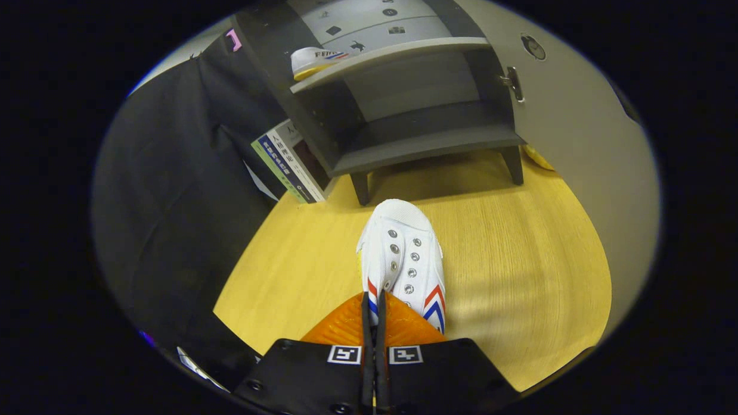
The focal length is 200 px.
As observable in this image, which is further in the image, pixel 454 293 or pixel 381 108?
pixel 381 108

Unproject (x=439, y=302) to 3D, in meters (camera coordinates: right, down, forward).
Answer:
(0.054, 0.084, 0.126)

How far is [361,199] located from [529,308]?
1.200 feet

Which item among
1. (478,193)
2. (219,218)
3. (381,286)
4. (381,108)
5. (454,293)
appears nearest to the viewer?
(381,286)

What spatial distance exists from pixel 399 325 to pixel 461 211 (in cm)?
25.8

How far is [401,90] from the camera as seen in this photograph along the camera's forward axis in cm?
41.3

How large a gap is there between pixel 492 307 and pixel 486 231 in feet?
0.421

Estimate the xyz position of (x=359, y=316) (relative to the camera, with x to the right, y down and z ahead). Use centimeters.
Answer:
(-0.6, 7.5, 10.1)

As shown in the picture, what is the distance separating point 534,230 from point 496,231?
6.6cm

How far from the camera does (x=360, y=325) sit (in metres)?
0.090

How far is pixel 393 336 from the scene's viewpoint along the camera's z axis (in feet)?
0.257

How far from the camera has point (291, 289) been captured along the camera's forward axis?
0.324 m

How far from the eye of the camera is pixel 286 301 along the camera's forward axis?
0.305 meters

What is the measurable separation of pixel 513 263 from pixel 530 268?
2.9cm

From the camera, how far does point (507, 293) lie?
0.178 meters

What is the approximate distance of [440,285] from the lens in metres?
0.137

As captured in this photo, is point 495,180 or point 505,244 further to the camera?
point 495,180

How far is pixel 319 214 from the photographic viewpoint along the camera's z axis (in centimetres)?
45.4

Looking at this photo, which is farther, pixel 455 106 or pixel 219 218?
pixel 219 218

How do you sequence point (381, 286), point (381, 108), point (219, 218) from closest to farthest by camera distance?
point (381, 286), point (381, 108), point (219, 218)

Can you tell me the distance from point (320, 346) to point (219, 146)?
95.2 centimetres

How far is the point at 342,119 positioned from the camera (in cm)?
38.6

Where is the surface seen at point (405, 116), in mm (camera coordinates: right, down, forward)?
(86, -261, 431)
